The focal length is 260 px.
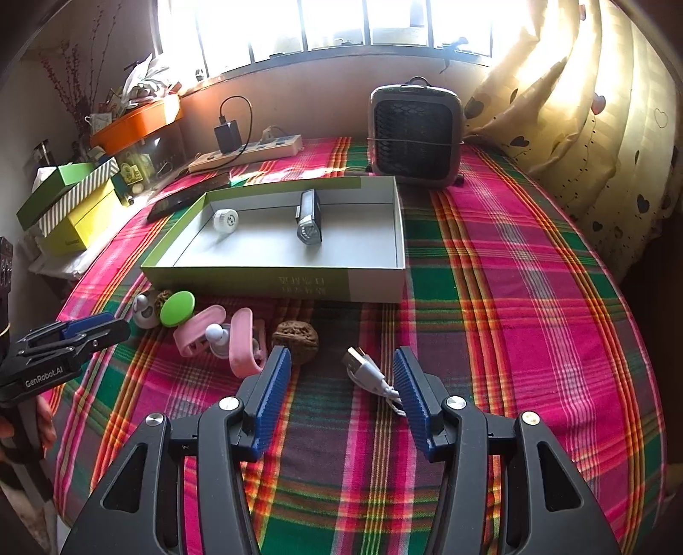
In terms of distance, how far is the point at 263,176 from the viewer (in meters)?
0.39

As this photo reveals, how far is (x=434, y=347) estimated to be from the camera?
164 mm

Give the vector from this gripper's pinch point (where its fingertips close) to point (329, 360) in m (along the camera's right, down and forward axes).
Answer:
(-0.008, 0.012, 0.038)

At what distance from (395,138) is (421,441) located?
307 millimetres

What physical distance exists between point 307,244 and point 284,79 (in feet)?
1.63

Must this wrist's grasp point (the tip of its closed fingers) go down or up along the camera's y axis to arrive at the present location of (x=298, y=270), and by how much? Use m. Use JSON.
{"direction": "up", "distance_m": 0.047}

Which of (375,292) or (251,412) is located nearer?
(251,412)

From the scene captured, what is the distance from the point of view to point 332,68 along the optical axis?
430 millimetres

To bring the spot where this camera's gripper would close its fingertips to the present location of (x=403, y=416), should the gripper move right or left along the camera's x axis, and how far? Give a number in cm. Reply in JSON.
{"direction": "right", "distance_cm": 3.6}

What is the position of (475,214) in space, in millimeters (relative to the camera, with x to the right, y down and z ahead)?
(156, -82, 266)

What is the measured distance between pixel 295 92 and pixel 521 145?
0.52 meters

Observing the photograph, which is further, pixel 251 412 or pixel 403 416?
pixel 403 416

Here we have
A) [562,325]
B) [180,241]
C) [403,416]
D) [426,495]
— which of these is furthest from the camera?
[180,241]

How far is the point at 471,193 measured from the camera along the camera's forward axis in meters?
0.30

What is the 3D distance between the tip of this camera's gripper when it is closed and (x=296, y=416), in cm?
5.1

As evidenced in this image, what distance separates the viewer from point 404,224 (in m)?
0.26

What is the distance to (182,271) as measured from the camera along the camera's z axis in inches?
7.67

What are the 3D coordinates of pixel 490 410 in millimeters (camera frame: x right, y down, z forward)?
(92, 76, 128)

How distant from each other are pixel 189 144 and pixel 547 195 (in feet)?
2.81

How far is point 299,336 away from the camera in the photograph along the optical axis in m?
0.16

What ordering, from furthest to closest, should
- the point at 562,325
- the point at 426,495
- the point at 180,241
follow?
the point at 180,241
the point at 562,325
the point at 426,495

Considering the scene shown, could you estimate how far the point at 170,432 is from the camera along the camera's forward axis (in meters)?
0.06

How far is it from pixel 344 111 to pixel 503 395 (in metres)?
0.60

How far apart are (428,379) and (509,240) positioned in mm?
220

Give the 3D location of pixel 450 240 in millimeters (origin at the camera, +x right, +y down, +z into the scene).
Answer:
(108, -44, 237)

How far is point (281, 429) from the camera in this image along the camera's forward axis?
137 millimetres

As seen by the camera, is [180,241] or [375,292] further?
[180,241]
